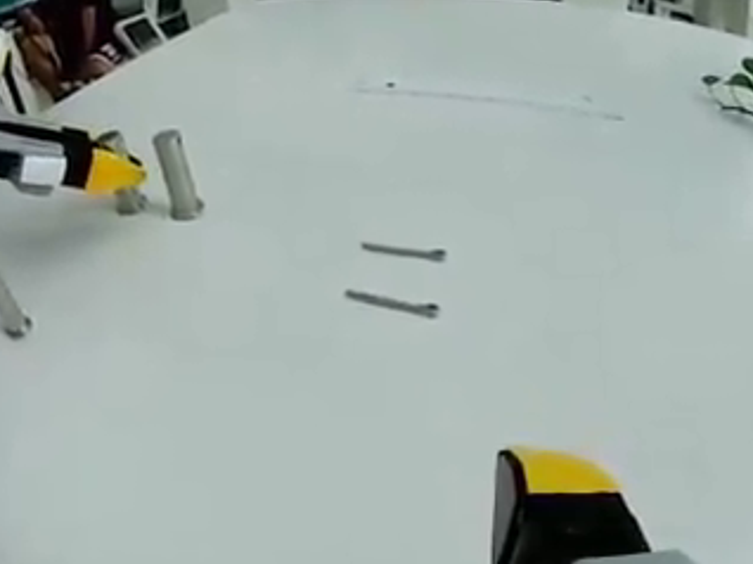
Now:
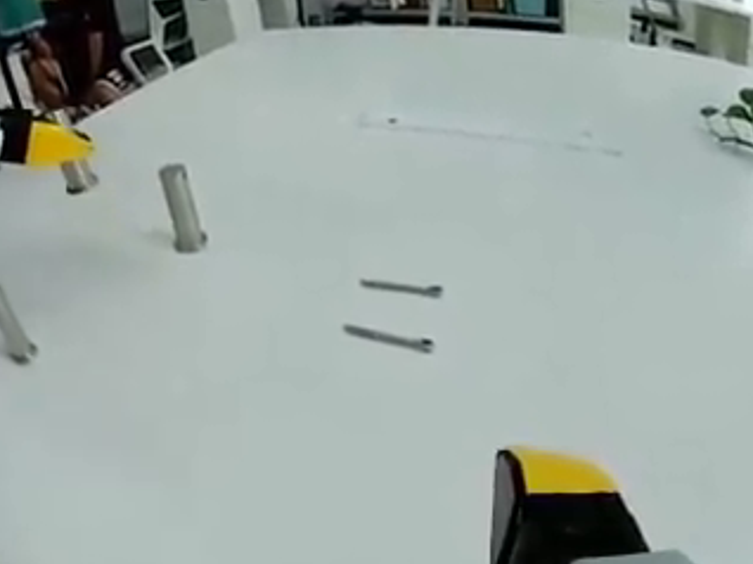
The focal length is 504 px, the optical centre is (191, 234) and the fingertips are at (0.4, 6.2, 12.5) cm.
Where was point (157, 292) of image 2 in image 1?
[153, 262]
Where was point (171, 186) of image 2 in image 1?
[166, 152]
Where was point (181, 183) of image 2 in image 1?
[175, 149]
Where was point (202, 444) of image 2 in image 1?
[201, 418]
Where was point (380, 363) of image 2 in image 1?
[383, 330]
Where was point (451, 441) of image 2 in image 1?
[455, 413]
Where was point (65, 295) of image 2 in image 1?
[60, 267]
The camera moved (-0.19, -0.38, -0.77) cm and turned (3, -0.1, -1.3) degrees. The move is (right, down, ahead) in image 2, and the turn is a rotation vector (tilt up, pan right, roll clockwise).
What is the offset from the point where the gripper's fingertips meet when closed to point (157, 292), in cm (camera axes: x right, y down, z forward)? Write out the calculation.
Same point in image 1: (153, 262)
Lens distortion: small
With the camera's turn undone = (153, 262) rotated by (-3, 0.1, 1.3) degrees = (153, 288)
Parallax in x = 153 - 157 = -4 px, too small to triangulate
Estimated depth ≈ 34.5 cm
Right of the camera = (x - centre x) · depth / focal length = (157 - 191) · 34.5 / 504 = -2.3 cm
Down from the camera = (y - centre y) · depth / focal length = (292 - 234) · 34.5 / 504 = 4.0 cm
Offset = (right, down, depth) - fingertips = (-2.3, 4.0, 34.5) - (0.4, 6.2, 12.5) = (-2.7, -2.2, 22.0) cm
Between the fingers? no
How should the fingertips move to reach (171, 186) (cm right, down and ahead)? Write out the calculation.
Same point in image 1: (166, 152)
Lens distortion: small
With the camera's turn undone = (166, 152) rotated by (-3, 0.1, 1.3) degrees = (169, 178)
Parallax in y = 178 - 186 = -8 px, too small to triangulate
Estimated depth ≈ 35.6 cm
Right of the camera = (x - centre x) · depth / focal length = (171 - 191) · 35.6 / 504 = -1.4 cm
Down from the camera = (y - centre y) · depth / focal length = (186 - 234) · 35.6 / 504 = -3.4 cm
Offset = (right, down, depth) - fingertips = (-1.4, -3.4, 35.6) - (0.4, 6.2, 12.5) = (-1.8, -9.6, 23.1) cm
Between the fingers? no
